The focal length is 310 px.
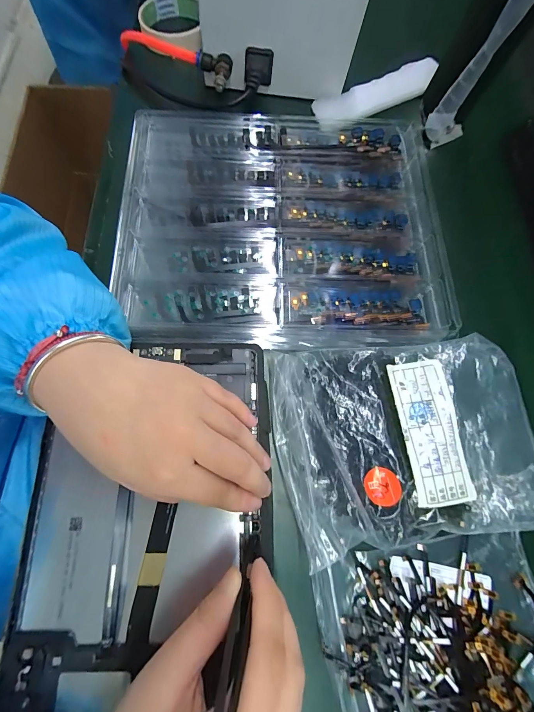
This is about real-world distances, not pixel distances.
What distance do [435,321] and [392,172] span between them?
0.150 metres

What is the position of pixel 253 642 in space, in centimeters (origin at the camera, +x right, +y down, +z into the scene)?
(-0.7, 12.2, 14.1)

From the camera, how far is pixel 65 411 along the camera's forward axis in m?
0.167

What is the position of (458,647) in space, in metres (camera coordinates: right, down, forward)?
(0.119, 0.183, 0.219)

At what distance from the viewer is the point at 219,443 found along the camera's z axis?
175 mm

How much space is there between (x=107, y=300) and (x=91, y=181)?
75.2 centimetres

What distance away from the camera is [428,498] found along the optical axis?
0.734 feet

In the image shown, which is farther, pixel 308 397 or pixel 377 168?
pixel 377 168

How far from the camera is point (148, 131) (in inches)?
10.87

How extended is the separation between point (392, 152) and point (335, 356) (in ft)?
0.670

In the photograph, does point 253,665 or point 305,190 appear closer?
point 253,665

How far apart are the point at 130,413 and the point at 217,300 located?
4.62 inches

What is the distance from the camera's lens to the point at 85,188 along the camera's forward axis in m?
0.747

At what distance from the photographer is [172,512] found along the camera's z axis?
0.201 m

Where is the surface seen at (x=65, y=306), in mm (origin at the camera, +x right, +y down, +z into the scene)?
(-125, -32, 181)

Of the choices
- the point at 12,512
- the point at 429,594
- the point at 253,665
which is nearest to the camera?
the point at 253,665

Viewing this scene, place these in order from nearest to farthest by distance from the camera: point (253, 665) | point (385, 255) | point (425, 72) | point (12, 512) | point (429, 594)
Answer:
point (253, 665), point (429, 594), point (385, 255), point (12, 512), point (425, 72)

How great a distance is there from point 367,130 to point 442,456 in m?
0.293

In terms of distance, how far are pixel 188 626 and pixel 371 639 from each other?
0.132 metres

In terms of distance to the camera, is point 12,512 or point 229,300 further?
point 12,512

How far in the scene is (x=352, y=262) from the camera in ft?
0.873

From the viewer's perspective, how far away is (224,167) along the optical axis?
0.281 metres

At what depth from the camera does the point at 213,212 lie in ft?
0.873
